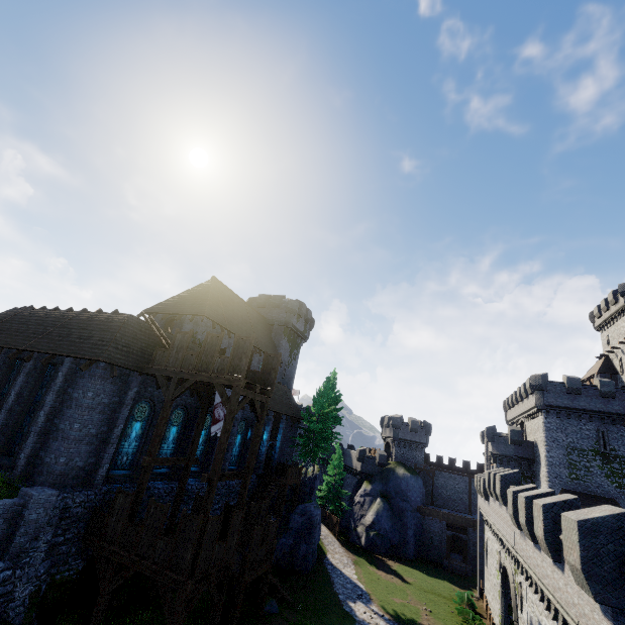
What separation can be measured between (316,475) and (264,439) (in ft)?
36.4

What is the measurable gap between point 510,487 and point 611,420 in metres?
24.6

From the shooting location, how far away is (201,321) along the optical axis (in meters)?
26.6

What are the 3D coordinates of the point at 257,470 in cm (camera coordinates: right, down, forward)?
(-519, 1498, 3068)

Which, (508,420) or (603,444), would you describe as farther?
(508,420)

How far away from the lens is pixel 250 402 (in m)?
18.2

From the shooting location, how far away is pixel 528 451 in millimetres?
39608

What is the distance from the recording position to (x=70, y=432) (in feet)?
50.7

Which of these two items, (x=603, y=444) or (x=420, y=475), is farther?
(x=420, y=475)

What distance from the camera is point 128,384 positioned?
17774 millimetres

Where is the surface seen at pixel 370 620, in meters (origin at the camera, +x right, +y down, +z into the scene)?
(4.42, 23.81, 24.89)

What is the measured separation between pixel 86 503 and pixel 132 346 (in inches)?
304

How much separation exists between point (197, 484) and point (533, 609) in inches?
809

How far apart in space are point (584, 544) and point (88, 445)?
19.9m

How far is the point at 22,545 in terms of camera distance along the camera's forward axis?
1276 centimetres

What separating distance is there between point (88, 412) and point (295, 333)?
29.7m

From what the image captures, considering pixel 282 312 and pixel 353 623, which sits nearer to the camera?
pixel 353 623

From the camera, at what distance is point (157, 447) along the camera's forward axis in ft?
52.0

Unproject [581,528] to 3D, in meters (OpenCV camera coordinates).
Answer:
(7.41, 5.98, 8.85)

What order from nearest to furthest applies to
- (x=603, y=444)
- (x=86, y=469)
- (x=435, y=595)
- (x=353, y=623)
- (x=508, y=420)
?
(x=86, y=469)
(x=353, y=623)
(x=435, y=595)
(x=603, y=444)
(x=508, y=420)

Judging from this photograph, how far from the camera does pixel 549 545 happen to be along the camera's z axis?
11826 mm

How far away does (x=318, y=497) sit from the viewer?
61148 millimetres

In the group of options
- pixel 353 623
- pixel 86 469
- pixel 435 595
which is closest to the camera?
pixel 86 469
